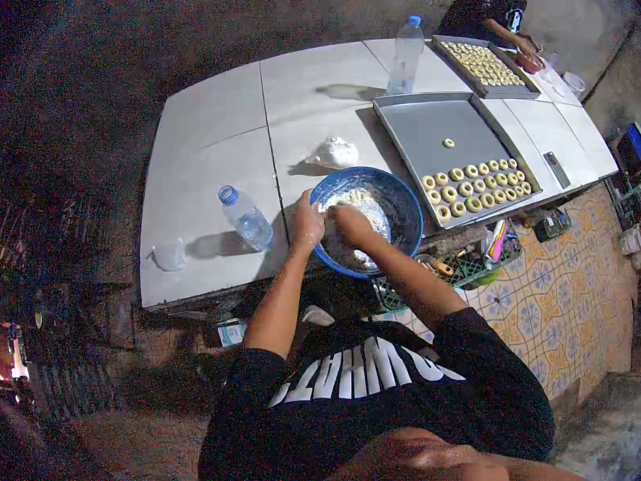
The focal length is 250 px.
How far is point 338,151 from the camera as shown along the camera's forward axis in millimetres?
595

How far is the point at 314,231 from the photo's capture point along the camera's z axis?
48.6cm

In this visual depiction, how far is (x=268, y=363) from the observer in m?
0.394

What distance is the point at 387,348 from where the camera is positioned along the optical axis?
35.1 centimetres

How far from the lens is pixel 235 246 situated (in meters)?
0.584

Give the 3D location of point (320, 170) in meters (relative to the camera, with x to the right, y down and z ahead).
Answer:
(-0.002, -0.180, 0.619)

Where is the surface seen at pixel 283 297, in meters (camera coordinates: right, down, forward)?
(-0.070, 0.106, 0.451)

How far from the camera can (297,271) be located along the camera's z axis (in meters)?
0.462

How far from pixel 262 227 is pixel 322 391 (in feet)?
1.312

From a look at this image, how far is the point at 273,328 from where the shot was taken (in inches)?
16.73

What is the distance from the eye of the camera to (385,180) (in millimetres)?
588

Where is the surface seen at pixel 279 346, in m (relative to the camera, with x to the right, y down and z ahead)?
(-0.076, 0.191, 0.413)

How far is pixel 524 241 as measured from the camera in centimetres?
142.7

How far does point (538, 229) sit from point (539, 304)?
1.939 feet

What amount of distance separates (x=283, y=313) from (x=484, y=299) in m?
1.484
